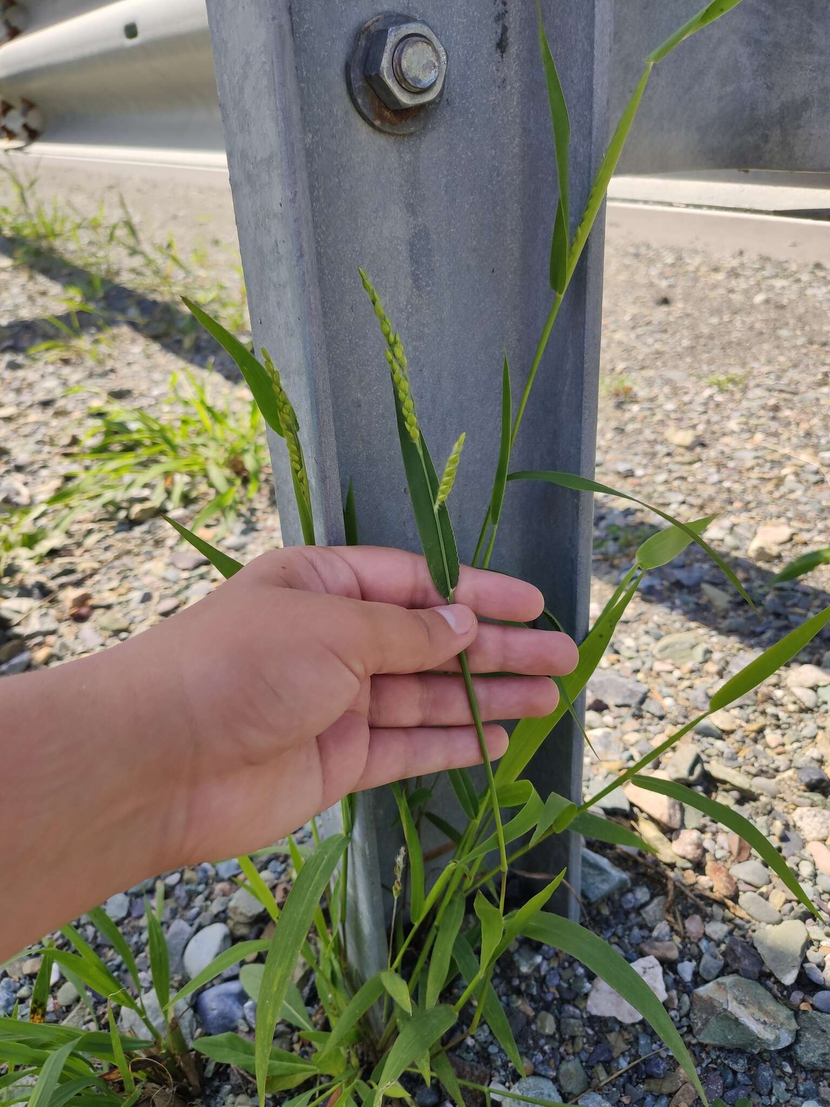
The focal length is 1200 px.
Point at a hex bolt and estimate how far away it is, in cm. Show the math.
Location: (403, 62)
Opposite edges: (376, 17), (426, 104)
Apparent span = √((426 − 376)² + (104 − 17)²) = 100 px
Actual span ≈ 4.1 cm
Depth = focal length × actual span / apparent span = 1200 × 4.1 / 100 = 49.2 cm
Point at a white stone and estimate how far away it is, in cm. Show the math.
Location: (616, 1002)
Opposite edges: (590, 1014), (662, 972)
Apparent span = √((662 − 590)² + (1014 − 972)²) = 83 px
Actual span ≈ 4.7 cm
Depth = focal length × actual span / apparent span = 1200 × 4.7 / 83 = 68.0 cm
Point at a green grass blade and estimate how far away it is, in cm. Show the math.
Location: (613, 492)
Opposite edges: (524, 469), (752, 605)
Apparent span = √((752 − 524)² + (605 − 469)²) = 265 px
Actual span ≈ 11.9 cm
Depth = focal length × actual span / apparent span = 1200 × 11.9 / 265 = 53.9 cm
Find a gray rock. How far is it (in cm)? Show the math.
Location: (741, 1017)
Opposite edges: (692, 1002), (795, 1032)
Apparent span = √((795 − 692)² + (1032 − 1002)²) = 107 px
Actual span ≈ 5.8 cm
Depth = focal length × actual span / apparent span = 1200 × 5.8 / 107 = 65.0 cm
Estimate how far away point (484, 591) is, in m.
0.574
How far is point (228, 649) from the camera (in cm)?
51.7
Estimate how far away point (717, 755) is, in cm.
81.9
